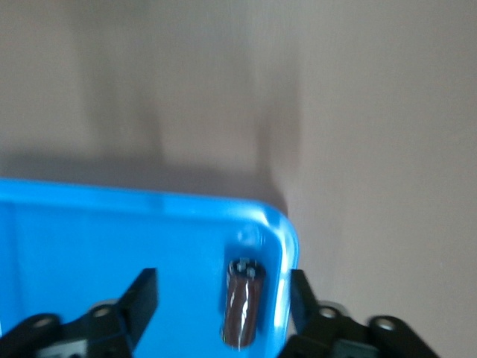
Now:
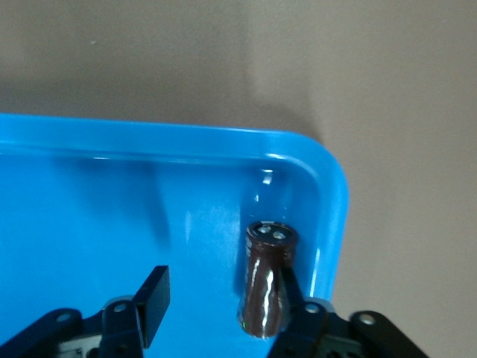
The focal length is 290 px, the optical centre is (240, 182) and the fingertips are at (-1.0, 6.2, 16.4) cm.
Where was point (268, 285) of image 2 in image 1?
[242, 309]
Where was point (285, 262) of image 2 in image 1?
[255, 293]
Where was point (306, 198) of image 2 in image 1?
[271, 246]
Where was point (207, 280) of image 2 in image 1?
[197, 302]
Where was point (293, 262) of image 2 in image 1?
[261, 293]
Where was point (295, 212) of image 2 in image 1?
[264, 255]
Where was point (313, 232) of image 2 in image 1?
[275, 272]
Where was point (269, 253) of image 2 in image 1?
[243, 286]
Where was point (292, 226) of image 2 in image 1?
[262, 265]
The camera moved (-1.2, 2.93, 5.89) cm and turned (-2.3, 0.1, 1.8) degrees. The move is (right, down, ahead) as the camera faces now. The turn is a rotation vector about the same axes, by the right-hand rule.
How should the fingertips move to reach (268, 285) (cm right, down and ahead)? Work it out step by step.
In image 1: (242, 309)
Lens distortion: small
With the camera's turn undone = (242, 309) rotated by (2.3, -0.1, -1.8) degrees = (245, 295)
Shift in x = 245 - 268 = -23 px
Pixels from centre = 245 - 240 = 5 px
Depth = (focal length × move right - pixels from centre × move ahead) / shift = (290 × (-1.2) - 5 × 5.89) / (-23) = (-348 - 29.45) / (-23) = -377.45 / (-23) = 16.4 cm
Right of the camera = (x - centre x) × depth / focal length = (268 - 240) × 16.4 / 290 = 1.6 cm
Down from the camera = (y - centre y) × depth / focal length = (285 - 182) × 16.4 / 290 = 5.8 cm
Offset = (right, down, depth) - fingertips = (1.6, 5.8, 16.4) - (-1.0, 6.2, 16.4) = (2.6, -0.4, 0.0) cm
Between the fingers? maybe
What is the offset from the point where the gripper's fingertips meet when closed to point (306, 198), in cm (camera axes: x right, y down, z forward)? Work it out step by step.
In image 1: (271, 246)
Lens distortion: small
With the camera's turn undone = (271, 246) rotated by (2.3, -0.1, -1.8) degrees = (272, 233)
Shift in y = 233 - 198 = 35 px
Pixels from centre = 233 - 182 = 51 px
Depth = (focal length × move down - pixels from centre × move ahead) / shift = (290 × 2.93 - 51 × 5.89) / 35 = (849.7 - 300.39) / 35 = 549.31 / 35 = 15.7 cm
Right of the camera = (x - centre x) × depth / focal length = (306 - 240) × 15.7 / 290 = 3.6 cm
Down from the camera = (y - centre y) × depth / focal length = (198 - 182) × 15.7 / 290 = 0.9 cm
Offset = (right, down, depth) - fingertips = (3.6, 0.9, 15.7) - (-1.0, 6.2, 16.4) = (4.6, -5.3, -0.7) cm
Between the fingers? no
